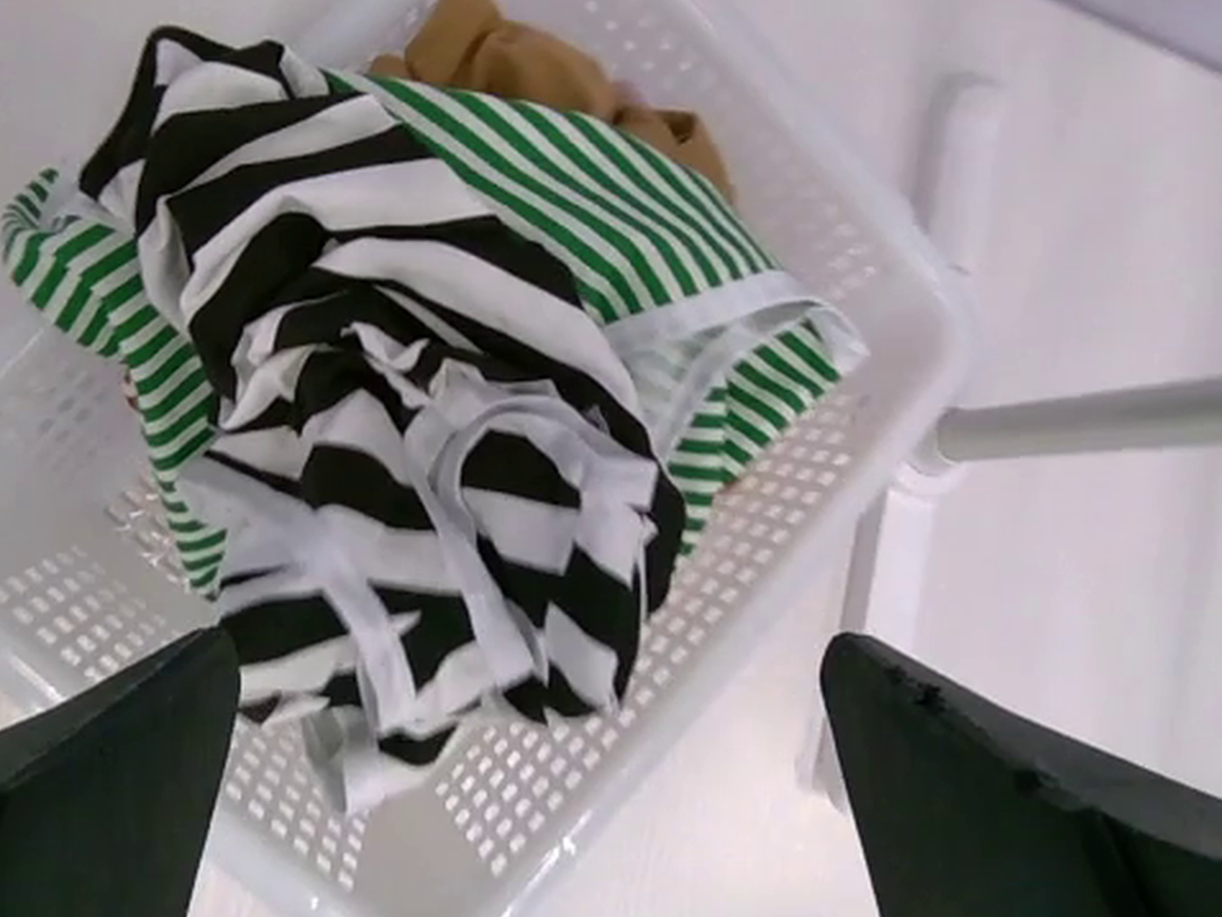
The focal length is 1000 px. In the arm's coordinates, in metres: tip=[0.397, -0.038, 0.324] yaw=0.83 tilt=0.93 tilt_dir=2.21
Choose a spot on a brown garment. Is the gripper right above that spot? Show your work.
Brown garment: pixel (464, 49)
Where the gripper would land: (417, 604)
Offset right in the image ≈ 0.022 m
Offset up in the image ≈ 0.199 m
Image right, in the arm's axes = (cos(yaw), sin(yaw)) = (cos(0.83), sin(0.83)) = (0.675, 0.738)
Image up, in the arm's axes = (-sin(yaw), cos(yaw)) = (-0.738, 0.675)
Move = offset right × image right + offset up × image up = 0.022 × (0.675, 0.738) + 0.199 × (-0.738, 0.675) = (-0.132, 0.151) m
Target = tip + move = (0.397, -0.038) + (-0.132, 0.151) = (0.265, 0.113) m
Distance to move = √((-0.132)² + 0.151²) = 0.201 m
Lined up (within 0.02 m)? 0.201 ≥ 0.02, so no
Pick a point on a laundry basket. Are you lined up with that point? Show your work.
Laundry basket: pixel (21, 526)
Where the gripper would land: (417, 604)
Offset right in the image ≈ -0.131 m
Offset up in the image ≈ 0.023 m
Image right, in the arm's axes = (cos(yaw), sin(yaw)) = (cos(0.83), sin(0.83)) = (0.675, 0.738)
Image up, in the arm's axes = (-sin(yaw), cos(yaw)) = (-0.738, 0.675)
Move = offset right × image right + offset up × image up = -0.131 × (0.675, 0.738) + 0.023 × (-0.738, 0.675) = (-0.105, -0.081) m
Target = tip + move = (0.397, -0.038) + (-0.105, -0.081) = (0.292, -0.119) m
Distance to move = √((-0.105)² + (-0.081)²) = 0.133 m
Lined up (within 0.02 m)? 0.133 ≥ 0.02, so no
